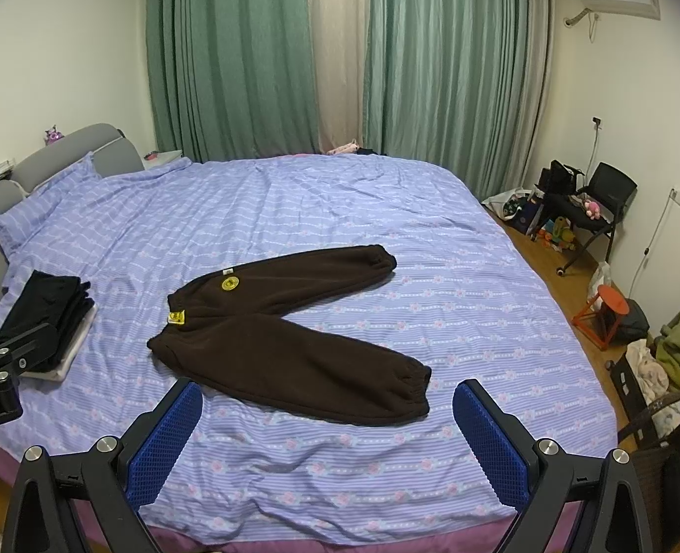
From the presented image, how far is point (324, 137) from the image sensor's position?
2.22 meters

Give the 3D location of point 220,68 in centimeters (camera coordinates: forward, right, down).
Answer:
(180.7, -88.4, -160.2)

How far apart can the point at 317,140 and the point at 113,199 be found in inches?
65.27

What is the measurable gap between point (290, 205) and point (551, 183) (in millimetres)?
2052

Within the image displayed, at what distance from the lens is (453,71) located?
184.9 cm

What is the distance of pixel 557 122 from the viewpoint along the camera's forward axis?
6.250ft

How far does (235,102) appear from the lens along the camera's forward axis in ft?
6.58

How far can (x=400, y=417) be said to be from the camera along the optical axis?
1.466 feet

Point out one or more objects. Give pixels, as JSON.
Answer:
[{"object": "orange stool", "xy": [605, 311]}, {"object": "chair", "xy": [600, 197]}]

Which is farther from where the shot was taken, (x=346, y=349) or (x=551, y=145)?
(x=551, y=145)

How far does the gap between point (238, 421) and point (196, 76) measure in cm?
242.9

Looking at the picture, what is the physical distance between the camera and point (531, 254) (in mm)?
1947

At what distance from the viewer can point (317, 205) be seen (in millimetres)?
1040

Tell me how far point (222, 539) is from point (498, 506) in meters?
0.44

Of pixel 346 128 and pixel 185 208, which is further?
pixel 346 128

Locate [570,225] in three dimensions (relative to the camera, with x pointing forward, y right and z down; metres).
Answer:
(2.013, 1.953, -0.454)

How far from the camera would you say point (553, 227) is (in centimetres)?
205.8

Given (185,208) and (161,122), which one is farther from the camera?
(161,122)
